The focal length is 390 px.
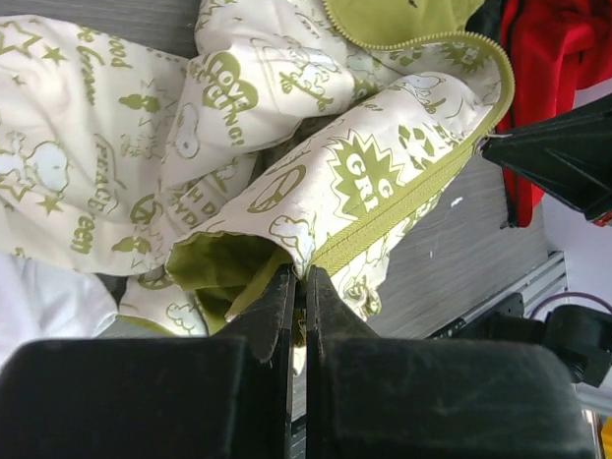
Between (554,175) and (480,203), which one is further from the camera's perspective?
(480,203)

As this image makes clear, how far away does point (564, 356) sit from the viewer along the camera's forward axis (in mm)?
447

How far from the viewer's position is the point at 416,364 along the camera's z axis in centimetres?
3.3

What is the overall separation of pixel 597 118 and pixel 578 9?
43.9 cm

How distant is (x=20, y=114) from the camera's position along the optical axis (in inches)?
8.19

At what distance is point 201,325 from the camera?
253mm

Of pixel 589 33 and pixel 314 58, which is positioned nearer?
pixel 314 58

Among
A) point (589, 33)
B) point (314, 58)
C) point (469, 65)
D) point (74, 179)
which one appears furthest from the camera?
point (589, 33)

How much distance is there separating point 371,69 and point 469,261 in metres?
0.332

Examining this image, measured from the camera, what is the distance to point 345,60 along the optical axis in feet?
1.024

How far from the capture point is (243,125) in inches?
9.00

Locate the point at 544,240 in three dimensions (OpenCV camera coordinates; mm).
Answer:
(431, 20, 694)

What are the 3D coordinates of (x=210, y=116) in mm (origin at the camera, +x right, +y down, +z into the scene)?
(-56, -66, 225)

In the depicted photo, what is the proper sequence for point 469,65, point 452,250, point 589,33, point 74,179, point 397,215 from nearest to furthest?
1. point 397,215
2. point 74,179
3. point 469,65
4. point 452,250
5. point 589,33

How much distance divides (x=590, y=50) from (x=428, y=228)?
40.6 cm

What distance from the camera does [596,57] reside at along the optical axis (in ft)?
1.917

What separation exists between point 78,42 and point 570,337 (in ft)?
1.823

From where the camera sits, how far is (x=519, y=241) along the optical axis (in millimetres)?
631

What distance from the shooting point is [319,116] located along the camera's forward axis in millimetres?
253

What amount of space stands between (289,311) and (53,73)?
0.737 ft

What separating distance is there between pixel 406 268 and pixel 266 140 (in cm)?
27.4

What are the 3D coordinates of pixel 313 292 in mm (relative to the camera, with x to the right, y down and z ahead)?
(2, 18, 111)
